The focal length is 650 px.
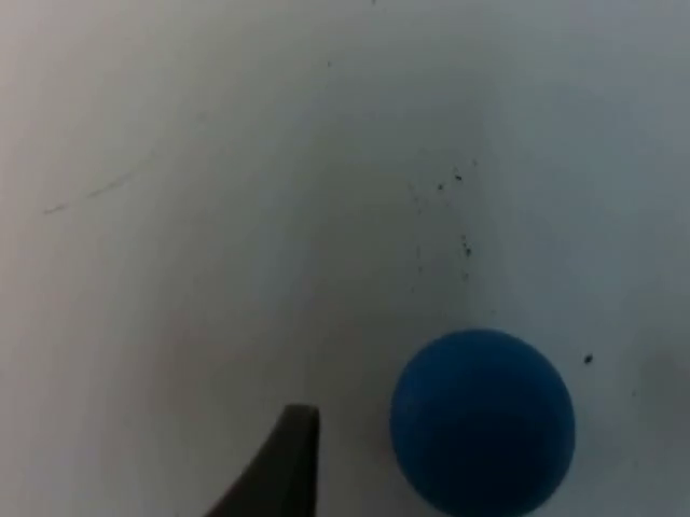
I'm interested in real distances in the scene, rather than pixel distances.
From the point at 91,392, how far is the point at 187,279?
1.58 inches

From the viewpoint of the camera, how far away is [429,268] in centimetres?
18.3

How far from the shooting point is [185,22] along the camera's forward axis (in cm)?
19.3

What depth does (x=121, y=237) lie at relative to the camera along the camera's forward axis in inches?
7.31

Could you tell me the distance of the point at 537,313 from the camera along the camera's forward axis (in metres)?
0.18

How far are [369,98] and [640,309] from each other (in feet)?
0.31

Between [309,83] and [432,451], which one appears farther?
[309,83]

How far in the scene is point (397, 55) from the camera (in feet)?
0.63

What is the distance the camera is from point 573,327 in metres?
0.18

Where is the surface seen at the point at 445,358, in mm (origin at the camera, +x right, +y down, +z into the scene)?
(24, 19, 152)

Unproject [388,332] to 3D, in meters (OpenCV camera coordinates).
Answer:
(0.012, 0.015, 0.181)

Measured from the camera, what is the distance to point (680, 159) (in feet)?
0.61

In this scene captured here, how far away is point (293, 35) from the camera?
19.2 cm

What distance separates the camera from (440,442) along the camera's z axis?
5.71 inches

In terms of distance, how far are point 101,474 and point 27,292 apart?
0.05m

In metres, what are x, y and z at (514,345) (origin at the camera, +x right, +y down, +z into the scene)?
(0.040, 0.016, 0.153)

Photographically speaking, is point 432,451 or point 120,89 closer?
point 432,451

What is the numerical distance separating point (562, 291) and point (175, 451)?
11.4 cm

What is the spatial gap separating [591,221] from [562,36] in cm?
5.5

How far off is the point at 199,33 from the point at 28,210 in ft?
0.23

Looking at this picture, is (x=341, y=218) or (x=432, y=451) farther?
(x=341, y=218)
